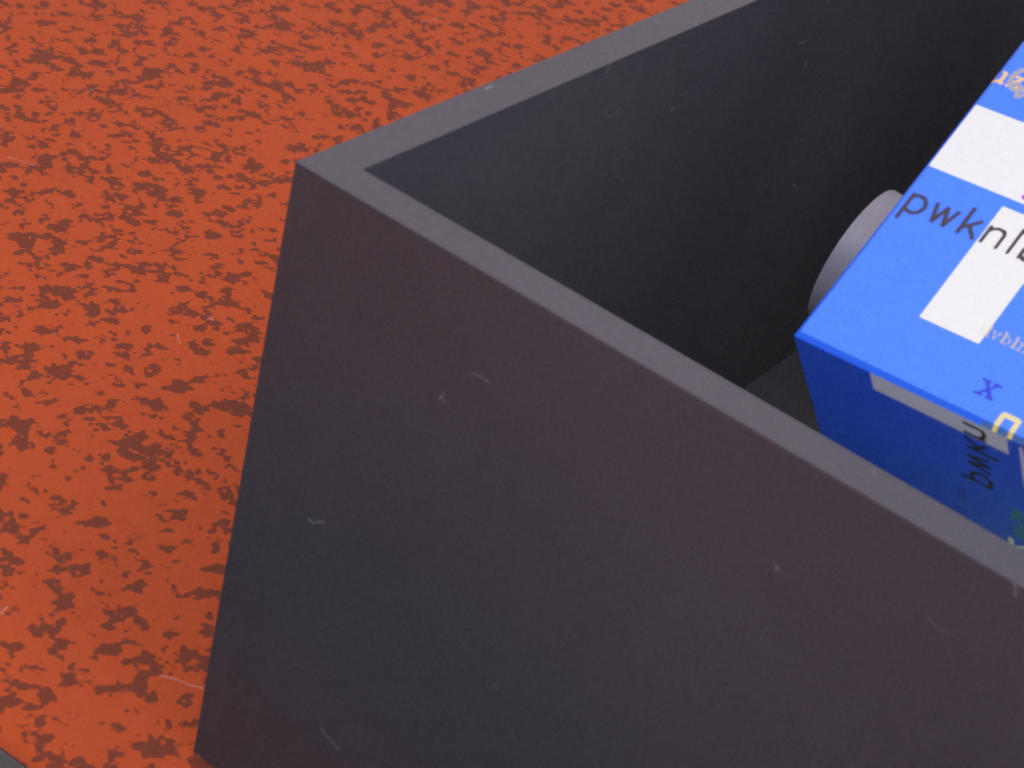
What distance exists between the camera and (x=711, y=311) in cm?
42.8

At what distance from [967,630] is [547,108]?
11.9 centimetres

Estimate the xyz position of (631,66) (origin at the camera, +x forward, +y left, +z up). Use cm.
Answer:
(33.5, -2.0, 5.4)

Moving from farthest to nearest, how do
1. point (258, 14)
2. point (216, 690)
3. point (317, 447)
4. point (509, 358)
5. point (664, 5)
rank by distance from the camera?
point (664, 5), point (258, 14), point (216, 690), point (317, 447), point (509, 358)

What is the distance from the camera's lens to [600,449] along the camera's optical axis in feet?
0.86

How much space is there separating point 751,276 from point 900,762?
0.655 ft

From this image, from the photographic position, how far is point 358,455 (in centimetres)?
29.2

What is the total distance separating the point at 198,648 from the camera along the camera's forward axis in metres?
0.37

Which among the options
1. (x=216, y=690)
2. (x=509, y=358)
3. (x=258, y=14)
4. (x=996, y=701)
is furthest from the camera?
(x=258, y=14)

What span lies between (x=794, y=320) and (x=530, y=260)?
15.4 cm

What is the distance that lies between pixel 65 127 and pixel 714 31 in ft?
0.72

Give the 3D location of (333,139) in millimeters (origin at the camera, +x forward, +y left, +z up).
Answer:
(537, 49, 67)

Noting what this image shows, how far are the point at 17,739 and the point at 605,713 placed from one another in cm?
11.5

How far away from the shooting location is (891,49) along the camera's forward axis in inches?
17.27

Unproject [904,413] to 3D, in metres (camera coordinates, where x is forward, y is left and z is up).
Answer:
(0.300, -0.060, -0.005)

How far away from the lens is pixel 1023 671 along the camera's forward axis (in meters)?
0.24

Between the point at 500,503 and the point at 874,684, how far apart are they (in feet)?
0.20

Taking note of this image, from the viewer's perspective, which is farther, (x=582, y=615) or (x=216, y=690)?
(x=216, y=690)

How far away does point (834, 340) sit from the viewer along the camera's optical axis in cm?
30.0

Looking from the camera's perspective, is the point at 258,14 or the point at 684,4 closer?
the point at 684,4

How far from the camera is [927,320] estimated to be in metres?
0.30

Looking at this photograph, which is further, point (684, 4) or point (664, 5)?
point (664, 5)

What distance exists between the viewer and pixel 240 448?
0.42m
